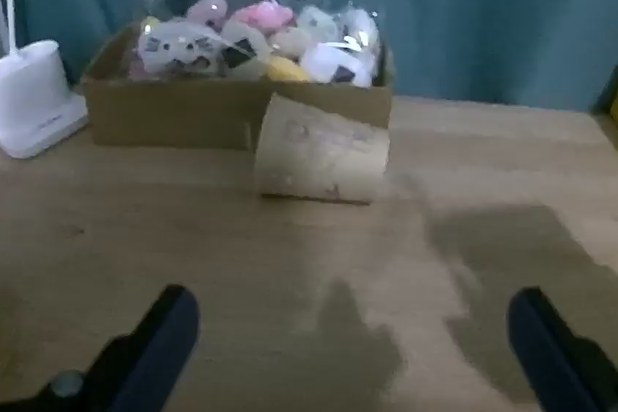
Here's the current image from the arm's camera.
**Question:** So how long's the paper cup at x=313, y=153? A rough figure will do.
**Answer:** close to 8 cm

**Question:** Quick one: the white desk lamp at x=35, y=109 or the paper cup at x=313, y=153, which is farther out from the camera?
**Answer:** the white desk lamp

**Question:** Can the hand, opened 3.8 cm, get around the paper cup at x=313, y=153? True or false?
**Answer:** false

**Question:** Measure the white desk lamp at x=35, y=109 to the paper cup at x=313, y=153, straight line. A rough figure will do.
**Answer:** Close to 29 cm.

